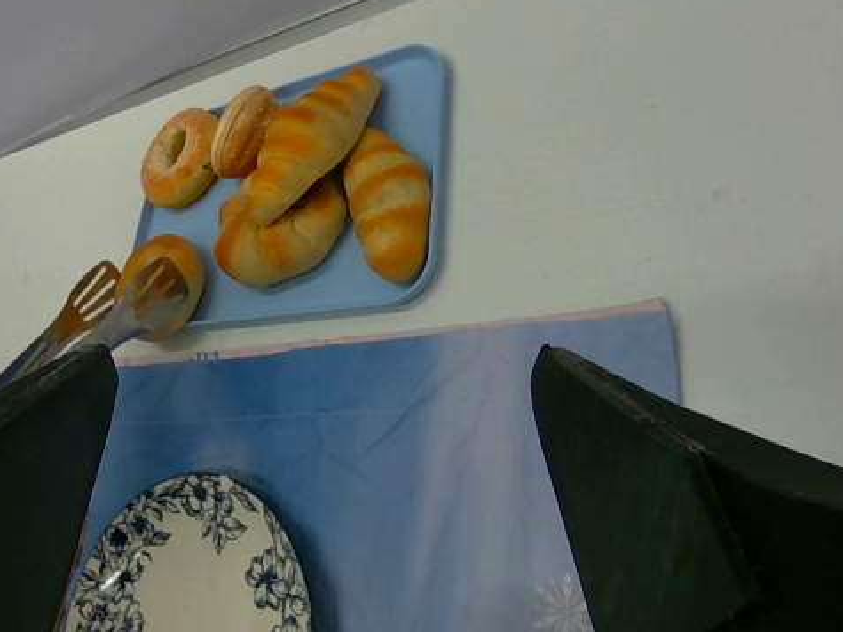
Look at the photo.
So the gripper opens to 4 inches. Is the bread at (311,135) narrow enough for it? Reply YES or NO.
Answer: YES.
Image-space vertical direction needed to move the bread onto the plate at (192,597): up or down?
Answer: down
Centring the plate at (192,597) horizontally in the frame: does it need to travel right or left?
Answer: right
